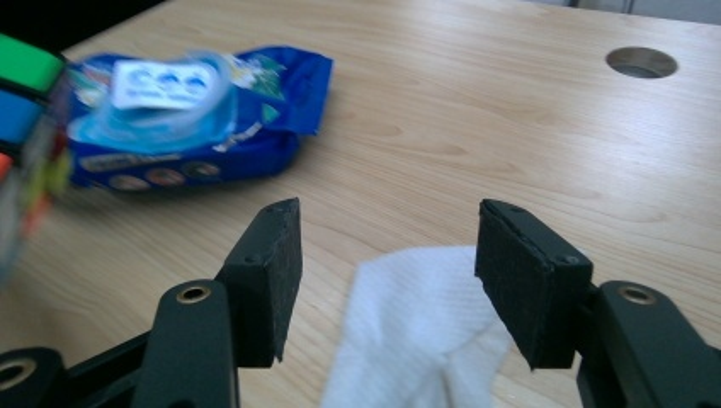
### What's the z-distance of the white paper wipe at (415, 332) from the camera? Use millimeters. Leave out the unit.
176

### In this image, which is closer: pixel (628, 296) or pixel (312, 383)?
pixel (628, 296)

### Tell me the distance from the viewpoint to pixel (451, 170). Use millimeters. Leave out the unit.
242

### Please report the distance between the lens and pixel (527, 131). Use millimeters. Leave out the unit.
258

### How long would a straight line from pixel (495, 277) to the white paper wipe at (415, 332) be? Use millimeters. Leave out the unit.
92

